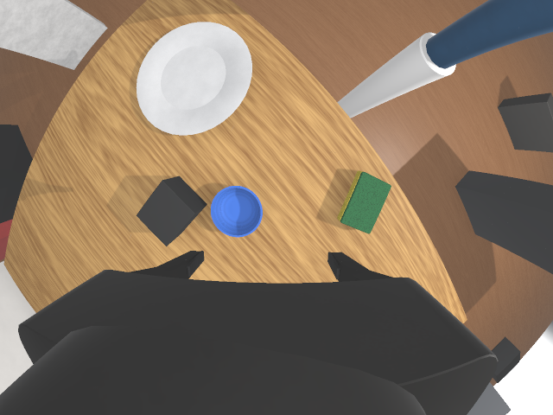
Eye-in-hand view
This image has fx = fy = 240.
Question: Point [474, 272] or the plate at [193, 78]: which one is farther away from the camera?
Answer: It's point [474, 272].

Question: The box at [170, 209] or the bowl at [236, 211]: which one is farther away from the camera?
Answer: It's the bowl.

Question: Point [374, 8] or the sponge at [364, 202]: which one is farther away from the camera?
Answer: It's point [374, 8].

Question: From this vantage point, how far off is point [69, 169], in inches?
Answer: Its depth is about 14.3in.

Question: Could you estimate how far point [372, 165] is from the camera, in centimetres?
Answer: Estimated at 36.8cm.

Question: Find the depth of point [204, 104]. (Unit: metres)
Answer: Estimated at 0.342m.

